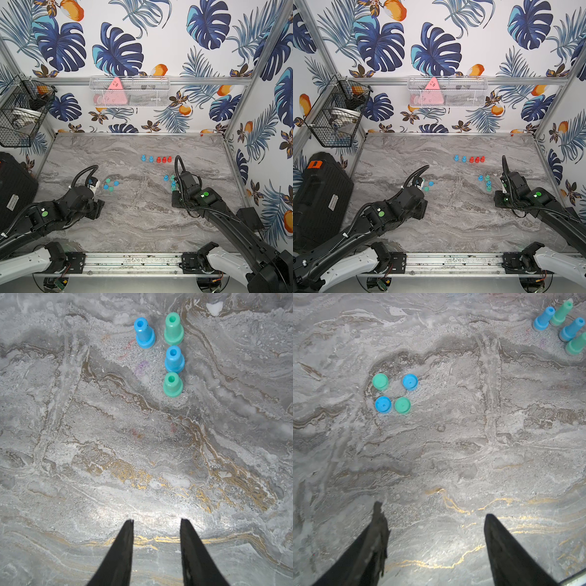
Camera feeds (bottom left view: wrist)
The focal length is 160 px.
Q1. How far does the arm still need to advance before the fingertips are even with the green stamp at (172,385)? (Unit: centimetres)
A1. about 13.4 centimetres

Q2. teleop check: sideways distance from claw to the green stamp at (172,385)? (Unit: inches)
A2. right 0.6 inches

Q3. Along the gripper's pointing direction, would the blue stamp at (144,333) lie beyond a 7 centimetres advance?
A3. yes

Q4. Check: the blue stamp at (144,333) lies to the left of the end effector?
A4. yes

